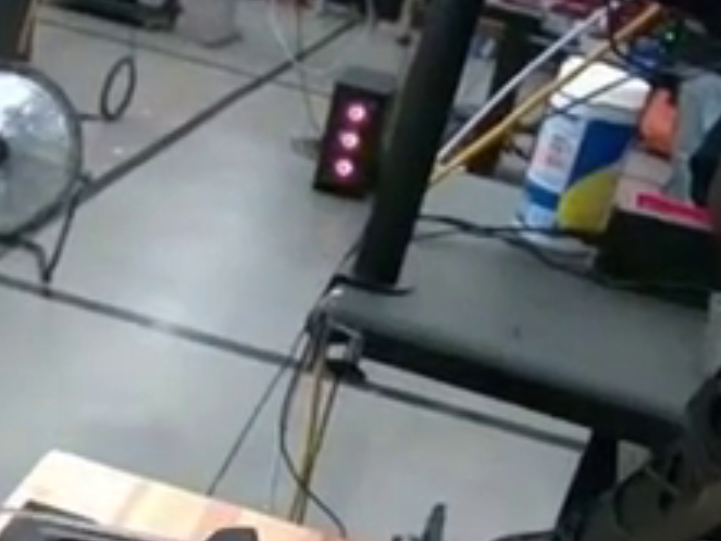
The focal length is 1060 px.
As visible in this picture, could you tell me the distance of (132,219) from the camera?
3825mm

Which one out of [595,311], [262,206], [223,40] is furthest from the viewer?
[223,40]

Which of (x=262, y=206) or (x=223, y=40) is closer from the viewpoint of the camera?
(x=262, y=206)

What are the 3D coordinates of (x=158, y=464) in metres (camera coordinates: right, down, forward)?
(-0.485, 0.464, 2.469)

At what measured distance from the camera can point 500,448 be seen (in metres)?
2.960

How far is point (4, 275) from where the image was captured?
3215 millimetres

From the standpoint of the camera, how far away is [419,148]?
107.6cm

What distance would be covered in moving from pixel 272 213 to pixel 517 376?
3.277m

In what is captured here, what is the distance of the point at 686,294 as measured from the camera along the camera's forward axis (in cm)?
123.2

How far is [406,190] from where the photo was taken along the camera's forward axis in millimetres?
1081

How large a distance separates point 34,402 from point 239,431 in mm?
523

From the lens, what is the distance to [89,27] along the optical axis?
18.597 ft

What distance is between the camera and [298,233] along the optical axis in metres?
4.101

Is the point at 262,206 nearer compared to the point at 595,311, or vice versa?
the point at 595,311

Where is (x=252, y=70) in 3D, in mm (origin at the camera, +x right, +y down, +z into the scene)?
(-590, -1063, 5823)

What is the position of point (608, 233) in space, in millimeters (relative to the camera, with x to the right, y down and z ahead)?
(283, -40, 1249)

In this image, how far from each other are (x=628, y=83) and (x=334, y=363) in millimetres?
505

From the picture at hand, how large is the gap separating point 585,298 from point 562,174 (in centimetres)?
19.7

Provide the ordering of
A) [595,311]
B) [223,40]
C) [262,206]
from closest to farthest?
[595,311] → [262,206] → [223,40]

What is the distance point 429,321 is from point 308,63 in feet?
16.764

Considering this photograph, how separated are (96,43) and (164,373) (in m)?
3.099

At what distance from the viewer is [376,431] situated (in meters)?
2.869
